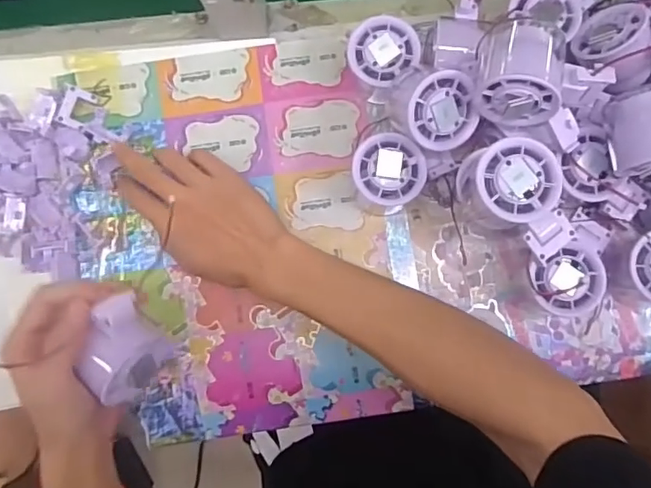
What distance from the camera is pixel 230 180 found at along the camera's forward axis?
446mm

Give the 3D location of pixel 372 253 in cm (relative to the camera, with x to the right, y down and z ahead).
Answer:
(4.1, 0.8, 46.9)

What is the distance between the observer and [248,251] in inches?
16.28

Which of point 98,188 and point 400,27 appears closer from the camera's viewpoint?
point 400,27

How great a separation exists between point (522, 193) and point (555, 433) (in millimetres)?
155

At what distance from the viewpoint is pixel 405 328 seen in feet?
1.147

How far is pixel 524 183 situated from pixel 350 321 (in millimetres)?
152

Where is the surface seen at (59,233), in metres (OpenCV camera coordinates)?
(-0.226, -0.009, 0.473)

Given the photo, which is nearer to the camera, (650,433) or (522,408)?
(522,408)

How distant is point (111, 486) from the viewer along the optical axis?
0.399 meters

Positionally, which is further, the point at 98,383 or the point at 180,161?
the point at 180,161

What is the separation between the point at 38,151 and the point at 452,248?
0.370m

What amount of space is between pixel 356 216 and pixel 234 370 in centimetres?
16.9

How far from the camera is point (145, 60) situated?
493 millimetres

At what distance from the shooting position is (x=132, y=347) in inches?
14.45

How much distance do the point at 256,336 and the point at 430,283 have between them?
157 millimetres

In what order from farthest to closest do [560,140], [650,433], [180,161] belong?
1. [650,433]
2. [180,161]
3. [560,140]

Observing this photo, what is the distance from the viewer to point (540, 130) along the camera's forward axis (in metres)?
0.397

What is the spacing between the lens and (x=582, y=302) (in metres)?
0.403

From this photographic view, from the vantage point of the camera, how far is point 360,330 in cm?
36.4

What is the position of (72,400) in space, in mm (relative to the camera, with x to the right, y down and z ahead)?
(-165, 102, 365)

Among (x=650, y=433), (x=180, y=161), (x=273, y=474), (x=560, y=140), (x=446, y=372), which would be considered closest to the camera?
(x=446, y=372)

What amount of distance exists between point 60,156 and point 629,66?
48.7cm
